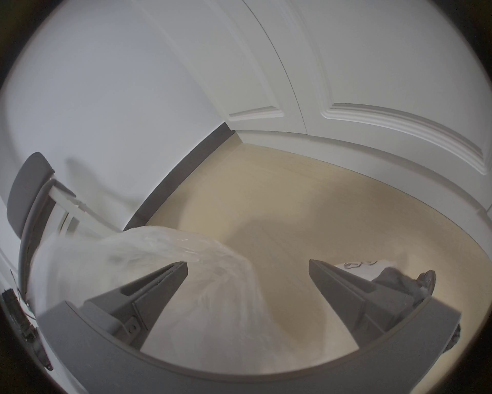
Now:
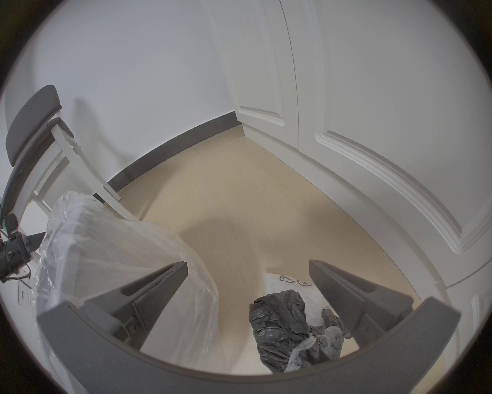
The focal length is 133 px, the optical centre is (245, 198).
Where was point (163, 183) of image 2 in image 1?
[179, 214]
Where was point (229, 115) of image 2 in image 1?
[220, 128]
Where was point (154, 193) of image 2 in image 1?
[173, 227]
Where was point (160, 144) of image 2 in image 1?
[162, 178]
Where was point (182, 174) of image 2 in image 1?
[195, 199]
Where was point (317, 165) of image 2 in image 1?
[331, 142]
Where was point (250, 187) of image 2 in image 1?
[270, 188]
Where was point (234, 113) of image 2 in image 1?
[225, 124]
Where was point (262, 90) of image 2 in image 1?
[249, 90]
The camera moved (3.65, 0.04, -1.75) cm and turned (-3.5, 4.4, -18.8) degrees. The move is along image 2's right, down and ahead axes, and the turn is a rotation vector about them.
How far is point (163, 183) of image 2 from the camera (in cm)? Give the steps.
In image 1: (179, 214)
Lens distortion: too large to triangulate
Depth by eye ≈ 53.2 cm
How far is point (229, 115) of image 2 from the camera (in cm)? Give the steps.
In image 1: (220, 128)
Lens distortion: too large to triangulate
Depth by eye ≈ 70.3 cm
